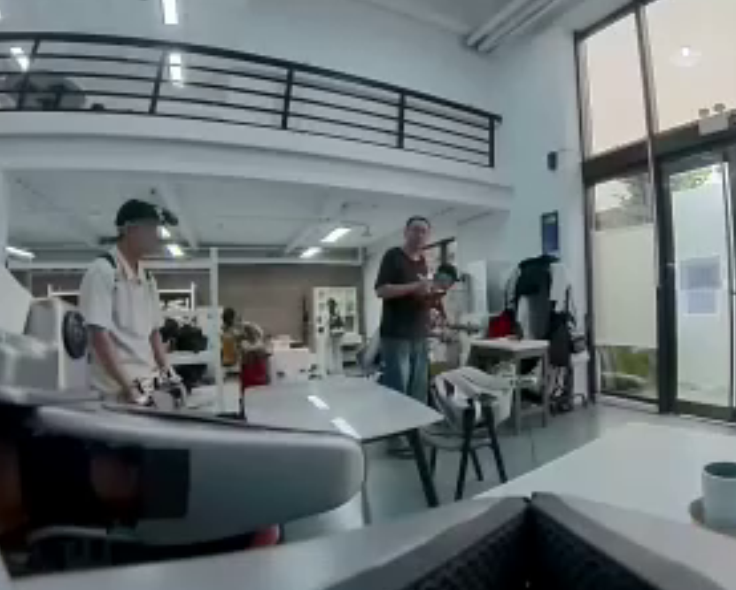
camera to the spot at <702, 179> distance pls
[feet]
8.6ft

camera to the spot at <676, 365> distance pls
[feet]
9.5ft

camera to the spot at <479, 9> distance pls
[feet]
15.5ft

